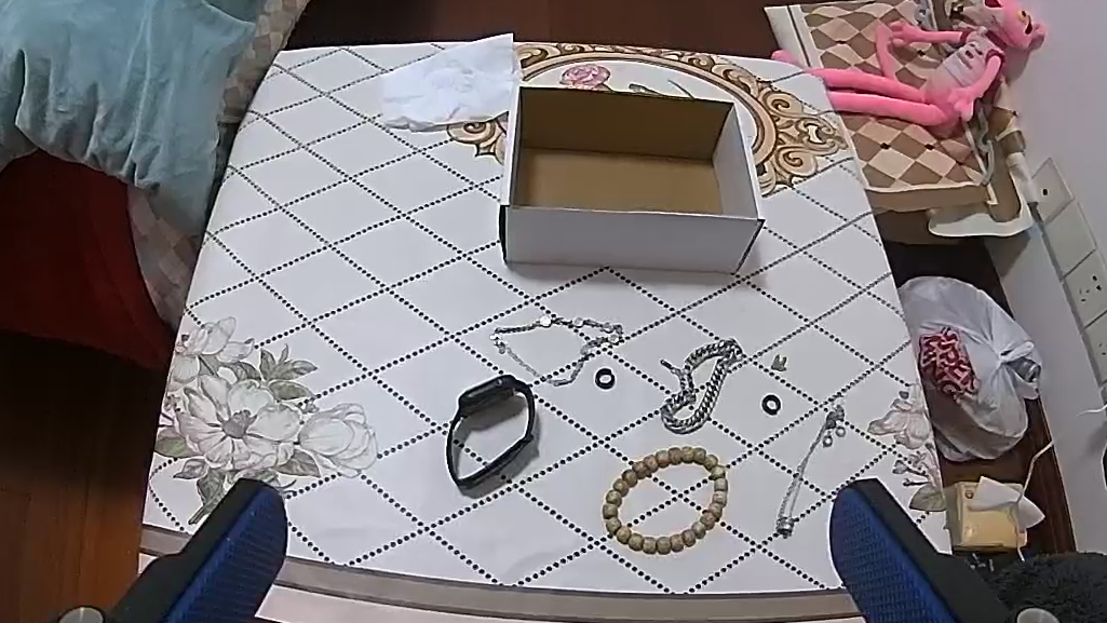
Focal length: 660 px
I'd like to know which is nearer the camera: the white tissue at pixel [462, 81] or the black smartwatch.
The black smartwatch.
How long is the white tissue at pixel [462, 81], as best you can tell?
It's about 5.1 in long.
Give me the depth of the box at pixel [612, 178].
Around 21.3 in.
